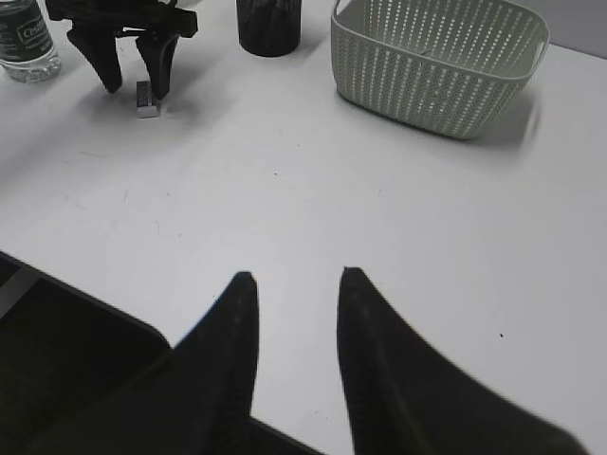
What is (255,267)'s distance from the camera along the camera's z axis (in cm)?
37.9

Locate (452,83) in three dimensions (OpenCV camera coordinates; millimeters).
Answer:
(135, -116, 428)

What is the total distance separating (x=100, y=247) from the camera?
0.385m

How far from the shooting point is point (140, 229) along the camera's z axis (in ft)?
1.304

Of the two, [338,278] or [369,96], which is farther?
[369,96]

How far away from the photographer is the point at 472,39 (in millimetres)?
531

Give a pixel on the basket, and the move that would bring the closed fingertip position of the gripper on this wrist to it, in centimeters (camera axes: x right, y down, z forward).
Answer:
(436, 62), offset (11.8, -15.8, 29.7)

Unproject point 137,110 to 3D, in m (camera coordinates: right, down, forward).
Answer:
(-0.176, -0.104, 0.487)

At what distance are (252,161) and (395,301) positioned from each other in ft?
0.628

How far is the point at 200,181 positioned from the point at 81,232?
0.358 feet

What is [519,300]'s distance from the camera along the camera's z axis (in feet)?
1.218

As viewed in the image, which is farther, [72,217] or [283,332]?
[72,217]

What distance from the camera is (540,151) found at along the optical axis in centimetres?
48.1

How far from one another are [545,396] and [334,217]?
0.680 feet

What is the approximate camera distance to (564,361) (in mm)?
343

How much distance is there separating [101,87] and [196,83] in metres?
0.101

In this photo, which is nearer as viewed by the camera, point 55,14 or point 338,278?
point 338,278

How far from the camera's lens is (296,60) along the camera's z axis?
21.98 inches
